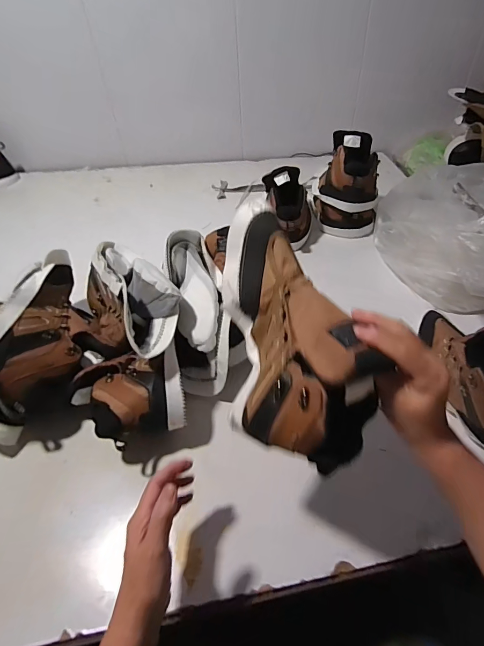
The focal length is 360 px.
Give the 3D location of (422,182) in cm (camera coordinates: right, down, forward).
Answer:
(46.9, -36.8, 86.5)

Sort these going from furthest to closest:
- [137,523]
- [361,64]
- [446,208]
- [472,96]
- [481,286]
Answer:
[361,64] → [472,96] → [446,208] → [481,286] → [137,523]

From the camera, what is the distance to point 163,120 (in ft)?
3.907

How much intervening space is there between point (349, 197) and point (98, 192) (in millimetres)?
759

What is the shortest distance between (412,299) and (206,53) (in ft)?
3.145

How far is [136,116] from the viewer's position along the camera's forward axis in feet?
3.850

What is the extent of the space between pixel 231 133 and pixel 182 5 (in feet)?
1.178

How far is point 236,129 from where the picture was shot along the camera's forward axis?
47.20 inches

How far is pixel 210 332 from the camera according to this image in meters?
0.572

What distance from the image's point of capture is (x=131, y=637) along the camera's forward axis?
0.338 m

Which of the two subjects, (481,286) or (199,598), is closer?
(199,598)

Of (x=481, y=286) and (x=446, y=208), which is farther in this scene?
(x=446, y=208)

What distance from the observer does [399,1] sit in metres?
0.976

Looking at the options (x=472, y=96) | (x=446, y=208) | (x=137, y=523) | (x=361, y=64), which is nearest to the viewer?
(x=137, y=523)

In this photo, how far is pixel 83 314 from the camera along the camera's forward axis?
68.4 centimetres

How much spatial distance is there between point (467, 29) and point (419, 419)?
1359 mm

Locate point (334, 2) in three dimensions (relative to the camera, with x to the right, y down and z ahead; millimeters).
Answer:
(275, -954, 980)

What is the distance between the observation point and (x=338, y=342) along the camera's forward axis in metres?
0.300

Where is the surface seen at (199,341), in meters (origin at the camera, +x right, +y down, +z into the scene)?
(-0.061, 0.025, 0.572)

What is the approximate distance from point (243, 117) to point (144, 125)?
12.90 inches

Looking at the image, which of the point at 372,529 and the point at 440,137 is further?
the point at 440,137

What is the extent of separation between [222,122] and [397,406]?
3.881 ft

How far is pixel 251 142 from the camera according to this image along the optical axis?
4.027 feet
